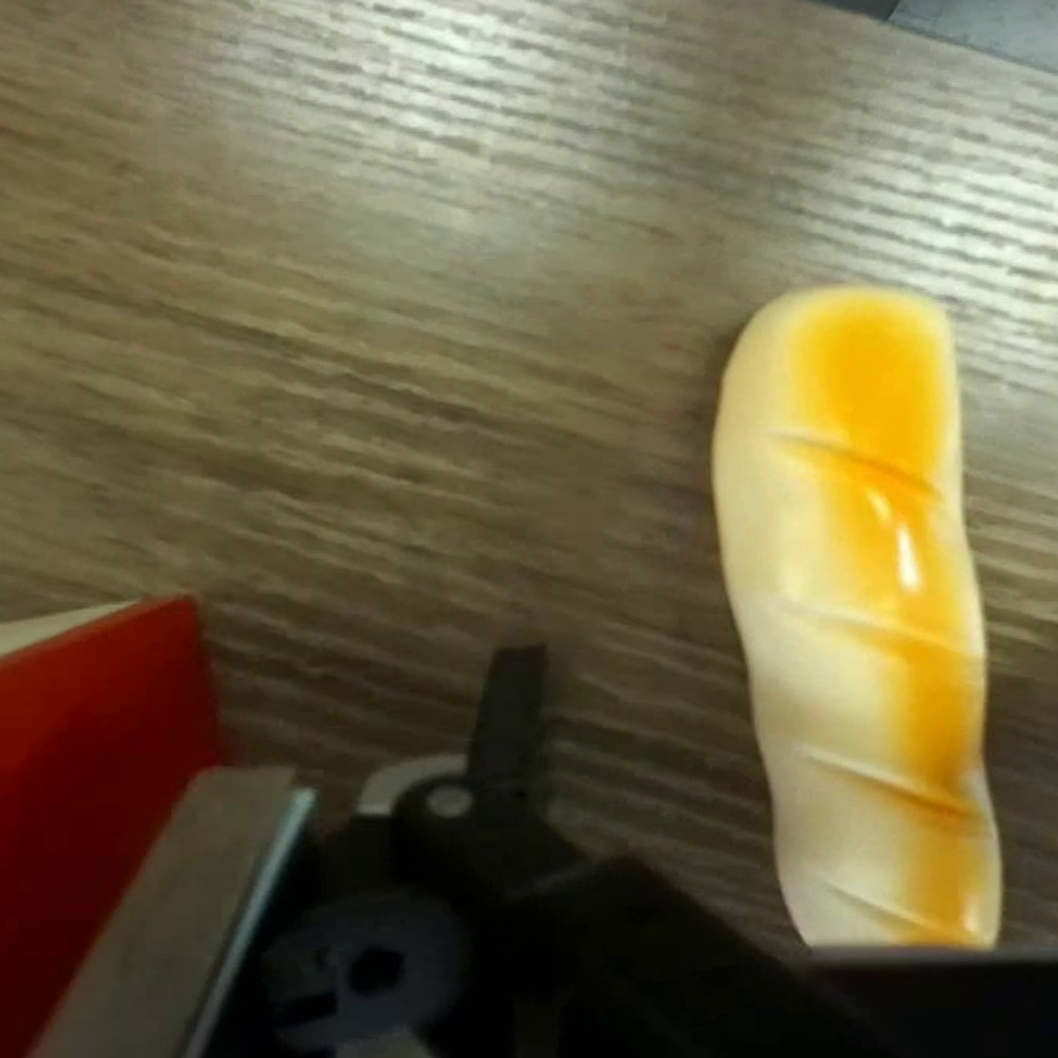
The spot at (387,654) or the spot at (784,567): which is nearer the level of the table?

spot at (387,654)

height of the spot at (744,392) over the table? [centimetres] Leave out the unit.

1.7

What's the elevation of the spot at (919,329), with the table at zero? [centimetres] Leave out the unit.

1.9

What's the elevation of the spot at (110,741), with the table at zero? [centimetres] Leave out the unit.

3.1

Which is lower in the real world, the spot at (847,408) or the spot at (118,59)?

spot at (118,59)

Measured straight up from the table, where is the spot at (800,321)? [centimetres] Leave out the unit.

1.9

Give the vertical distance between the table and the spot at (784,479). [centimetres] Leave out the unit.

2.2

